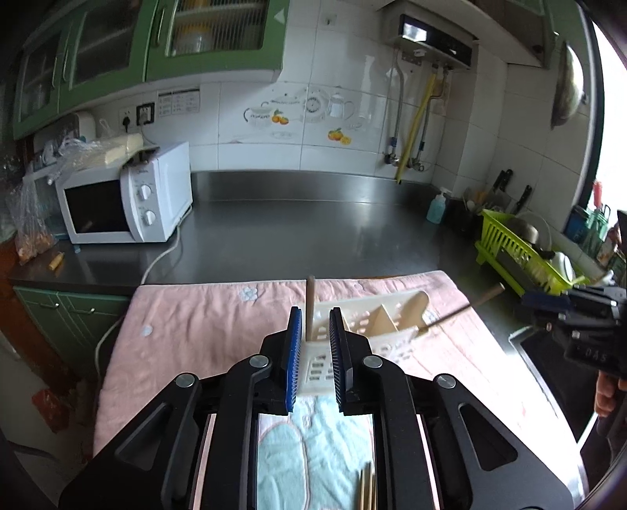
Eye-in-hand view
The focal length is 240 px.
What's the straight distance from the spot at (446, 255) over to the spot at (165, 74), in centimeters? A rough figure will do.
about 101 centimeters

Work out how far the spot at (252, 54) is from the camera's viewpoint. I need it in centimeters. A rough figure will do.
about 42 centimeters

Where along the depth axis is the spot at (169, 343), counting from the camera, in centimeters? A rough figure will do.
about 35 centimeters

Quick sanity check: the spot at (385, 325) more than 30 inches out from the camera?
nope

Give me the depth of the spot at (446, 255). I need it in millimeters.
about 747 millimeters

